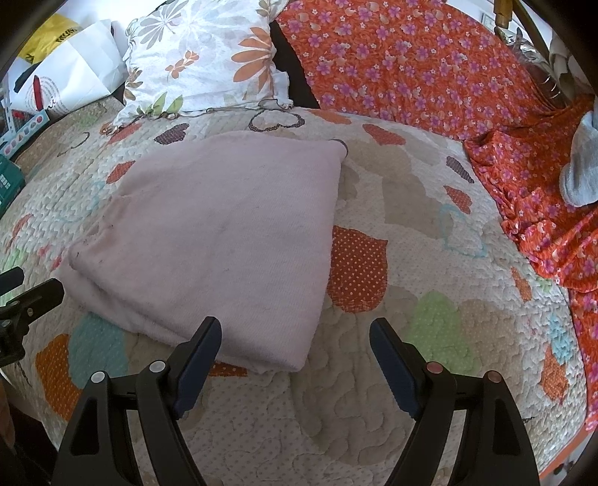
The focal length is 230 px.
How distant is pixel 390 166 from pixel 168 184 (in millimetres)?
300

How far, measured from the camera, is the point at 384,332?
0.303ft

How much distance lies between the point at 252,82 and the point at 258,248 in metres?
0.411

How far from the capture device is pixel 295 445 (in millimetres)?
106

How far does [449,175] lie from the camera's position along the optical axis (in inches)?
12.93

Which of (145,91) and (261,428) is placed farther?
(145,91)

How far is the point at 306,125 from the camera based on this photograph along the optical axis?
0.358 metres

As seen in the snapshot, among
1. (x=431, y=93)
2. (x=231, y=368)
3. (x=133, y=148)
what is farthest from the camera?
(x=431, y=93)

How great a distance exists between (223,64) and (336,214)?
0.394 metres

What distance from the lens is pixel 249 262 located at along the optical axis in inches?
5.80

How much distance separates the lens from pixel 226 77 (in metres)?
0.344

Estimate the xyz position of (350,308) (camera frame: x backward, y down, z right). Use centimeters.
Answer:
(-17.4, 4.2, 4.3)

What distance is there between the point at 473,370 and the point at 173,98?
647 mm

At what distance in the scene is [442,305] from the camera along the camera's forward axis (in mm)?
183

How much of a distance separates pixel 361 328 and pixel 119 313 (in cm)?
18.7

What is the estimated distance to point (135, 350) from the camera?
0.130 metres

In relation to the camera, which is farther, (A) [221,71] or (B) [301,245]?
(A) [221,71]

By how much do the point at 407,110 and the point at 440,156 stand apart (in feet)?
0.561

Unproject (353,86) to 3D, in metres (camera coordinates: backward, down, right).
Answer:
(-0.419, -0.397, 0.135)

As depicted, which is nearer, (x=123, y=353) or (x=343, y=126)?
(x=123, y=353)

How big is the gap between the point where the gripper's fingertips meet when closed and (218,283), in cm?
5.4

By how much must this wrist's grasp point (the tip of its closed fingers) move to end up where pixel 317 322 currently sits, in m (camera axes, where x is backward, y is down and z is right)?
(-0.006, 0.004, 0.012)

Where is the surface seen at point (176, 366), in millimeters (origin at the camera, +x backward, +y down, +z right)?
(-66, 39, -42)

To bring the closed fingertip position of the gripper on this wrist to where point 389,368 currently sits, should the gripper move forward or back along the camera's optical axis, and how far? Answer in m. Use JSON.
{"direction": "back", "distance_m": 0.048}

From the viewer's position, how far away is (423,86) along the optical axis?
37.1 cm

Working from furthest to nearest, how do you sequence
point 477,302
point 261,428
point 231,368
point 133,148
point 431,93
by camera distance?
point 431,93 → point 133,148 → point 477,302 → point 231,368 → point 261,428

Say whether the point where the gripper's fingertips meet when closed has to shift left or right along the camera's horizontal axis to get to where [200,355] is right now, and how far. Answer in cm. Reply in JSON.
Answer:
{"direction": "left", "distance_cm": 3.8}
